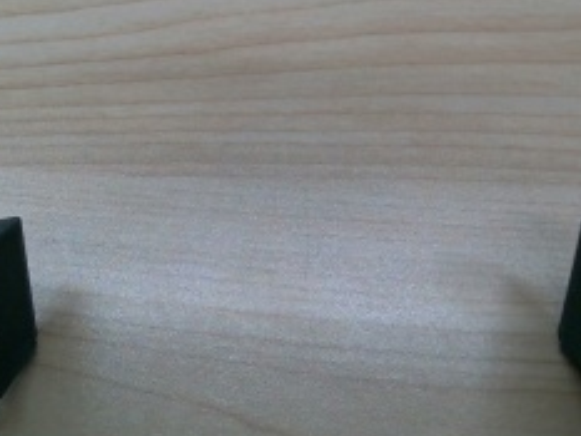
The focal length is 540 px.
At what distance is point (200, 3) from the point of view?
0.429 ft

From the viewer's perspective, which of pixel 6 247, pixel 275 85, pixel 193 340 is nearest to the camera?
pixel 6 247

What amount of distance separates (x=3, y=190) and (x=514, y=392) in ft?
0.340

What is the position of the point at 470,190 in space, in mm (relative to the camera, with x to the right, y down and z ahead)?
(36, -6, 113)

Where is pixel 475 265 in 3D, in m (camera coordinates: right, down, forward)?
(0.035, 0.009, 0.106)

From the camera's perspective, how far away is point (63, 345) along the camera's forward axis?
0.095 meters

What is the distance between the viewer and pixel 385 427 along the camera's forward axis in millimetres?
93

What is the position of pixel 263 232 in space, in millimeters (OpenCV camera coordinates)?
(-6, 3, 106)

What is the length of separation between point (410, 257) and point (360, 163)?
0.022 meters

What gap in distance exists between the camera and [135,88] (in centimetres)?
11.9

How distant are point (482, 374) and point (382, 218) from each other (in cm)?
3.3

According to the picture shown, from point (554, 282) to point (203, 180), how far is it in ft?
0.231

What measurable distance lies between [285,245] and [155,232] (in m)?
0.025

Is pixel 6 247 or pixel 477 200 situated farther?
pixel 477 200

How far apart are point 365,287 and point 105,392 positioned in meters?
0.050

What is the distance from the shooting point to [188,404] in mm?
92

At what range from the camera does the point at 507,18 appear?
13.4 cm

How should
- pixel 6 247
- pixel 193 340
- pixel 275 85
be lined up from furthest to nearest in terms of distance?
pixel 275 85, pixel 193 340, pixel 6 247

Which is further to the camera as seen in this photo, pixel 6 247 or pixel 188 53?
pixel 188 53

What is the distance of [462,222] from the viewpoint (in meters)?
0.110

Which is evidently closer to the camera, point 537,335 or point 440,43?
point 537,335

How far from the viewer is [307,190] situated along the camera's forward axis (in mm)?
111

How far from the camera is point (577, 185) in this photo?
0.115 metres
